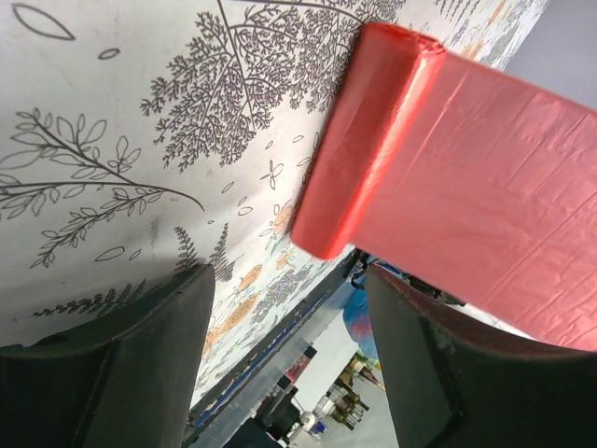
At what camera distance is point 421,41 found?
12.6 cm

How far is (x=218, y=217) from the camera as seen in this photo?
0.438 ft

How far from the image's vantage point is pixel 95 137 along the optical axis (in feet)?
0.239

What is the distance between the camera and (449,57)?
146 mm

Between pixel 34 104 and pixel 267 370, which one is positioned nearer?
pixel 34 104

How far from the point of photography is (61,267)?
87mm

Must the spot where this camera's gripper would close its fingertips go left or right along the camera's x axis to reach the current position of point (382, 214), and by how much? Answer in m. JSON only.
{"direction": "right", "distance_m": 0.049}

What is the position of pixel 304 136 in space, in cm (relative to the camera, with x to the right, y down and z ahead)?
(0.5, -3.7, 15.0)

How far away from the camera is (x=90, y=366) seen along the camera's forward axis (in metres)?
0.060

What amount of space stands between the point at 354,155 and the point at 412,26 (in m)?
0.069

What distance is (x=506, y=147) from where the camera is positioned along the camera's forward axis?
0.156 metres

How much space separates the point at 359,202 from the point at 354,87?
55 millimetres

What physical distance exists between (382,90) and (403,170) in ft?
0.165

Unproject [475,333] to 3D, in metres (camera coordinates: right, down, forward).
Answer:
(0.040, 0.023, 0.078)

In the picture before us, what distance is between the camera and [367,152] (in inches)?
6.11

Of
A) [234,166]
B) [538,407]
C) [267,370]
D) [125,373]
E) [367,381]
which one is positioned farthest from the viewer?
[367,381]

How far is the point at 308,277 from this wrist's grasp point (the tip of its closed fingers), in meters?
0.198

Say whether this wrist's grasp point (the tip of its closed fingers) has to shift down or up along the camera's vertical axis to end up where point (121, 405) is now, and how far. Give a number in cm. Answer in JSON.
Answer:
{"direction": "down", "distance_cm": 1.7}

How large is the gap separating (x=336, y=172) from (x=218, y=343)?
14.2 cm

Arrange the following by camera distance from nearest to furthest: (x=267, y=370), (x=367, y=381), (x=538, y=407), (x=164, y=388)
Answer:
(x=538, y=407) < (x=164, y=388) < (x=267, y=370) < (x=367, y=381)

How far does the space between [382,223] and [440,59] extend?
0.082m

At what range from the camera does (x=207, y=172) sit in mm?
111

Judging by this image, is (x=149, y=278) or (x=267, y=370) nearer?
(x=149, y=278)

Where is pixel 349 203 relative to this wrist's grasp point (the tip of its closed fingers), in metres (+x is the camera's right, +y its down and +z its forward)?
(0.029, -0.030, 0.025)

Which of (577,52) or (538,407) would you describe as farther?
(577,52)

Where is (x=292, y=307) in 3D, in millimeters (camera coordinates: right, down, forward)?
(1, 83, 378)

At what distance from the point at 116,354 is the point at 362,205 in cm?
13.6
